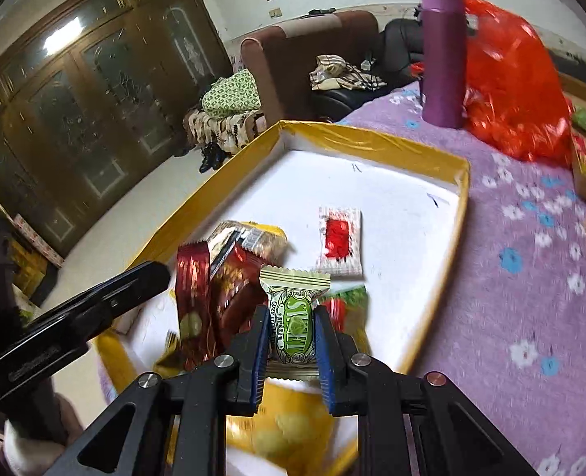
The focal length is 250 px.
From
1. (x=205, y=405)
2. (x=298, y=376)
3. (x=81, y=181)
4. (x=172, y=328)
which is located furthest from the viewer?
(x=81, y=181)

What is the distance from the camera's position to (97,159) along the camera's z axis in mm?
2015

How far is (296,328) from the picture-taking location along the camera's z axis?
4.04 inches

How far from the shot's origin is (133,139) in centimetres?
223.2

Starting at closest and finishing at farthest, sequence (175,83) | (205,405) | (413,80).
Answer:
(205,405) → (413,80) → (175,83)

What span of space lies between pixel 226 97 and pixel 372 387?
6.149 ft

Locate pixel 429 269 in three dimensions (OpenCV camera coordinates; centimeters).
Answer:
(10.5, 2.4, 17.3)

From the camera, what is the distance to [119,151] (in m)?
2.170

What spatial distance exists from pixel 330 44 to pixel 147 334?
1.511m

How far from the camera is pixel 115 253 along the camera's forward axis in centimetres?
168.9

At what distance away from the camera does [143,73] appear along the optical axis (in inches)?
76.34

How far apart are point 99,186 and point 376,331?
301.7cm

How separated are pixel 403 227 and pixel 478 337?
11.1cm

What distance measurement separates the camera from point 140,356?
181 mm

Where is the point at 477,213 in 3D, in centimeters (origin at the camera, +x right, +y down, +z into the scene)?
(17.5, -2.5, 19.3)

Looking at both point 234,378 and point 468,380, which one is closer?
point 234,378

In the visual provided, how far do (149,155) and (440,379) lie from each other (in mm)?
3098

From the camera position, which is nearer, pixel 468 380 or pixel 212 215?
pixel 468 380

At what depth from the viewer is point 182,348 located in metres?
0.139

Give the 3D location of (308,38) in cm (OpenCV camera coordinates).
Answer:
(8.3, -102.4, 99.7)

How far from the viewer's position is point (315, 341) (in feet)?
0.327

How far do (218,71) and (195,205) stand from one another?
316.7cm

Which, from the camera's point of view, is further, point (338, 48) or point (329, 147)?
point (338, 48)
